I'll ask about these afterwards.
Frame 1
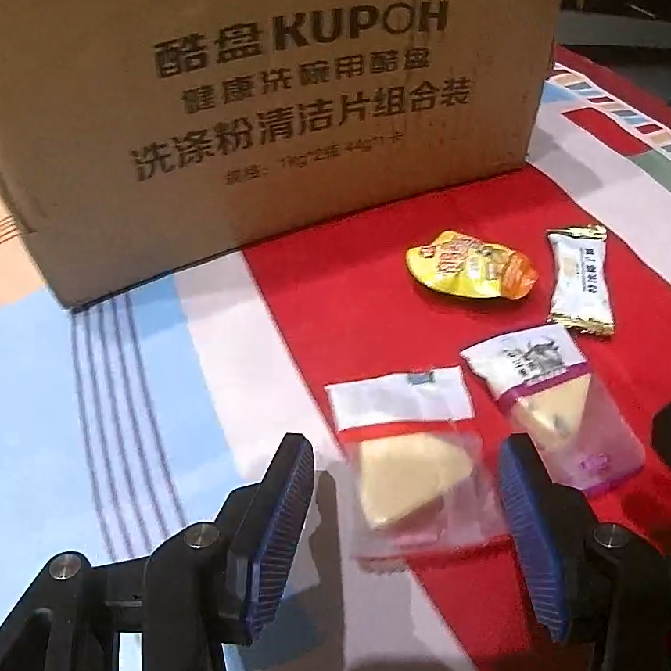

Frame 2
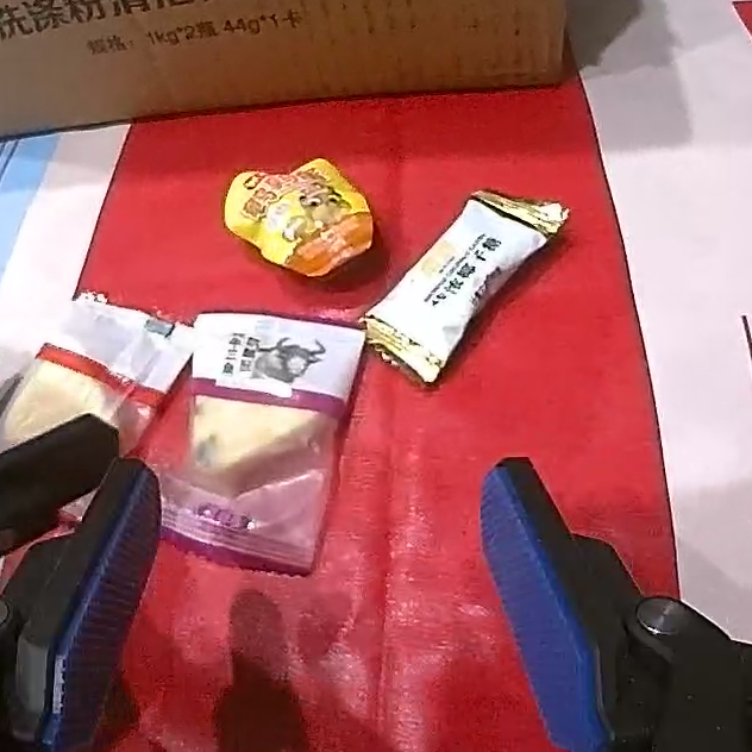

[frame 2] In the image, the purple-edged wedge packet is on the left.
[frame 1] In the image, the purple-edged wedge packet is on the right.
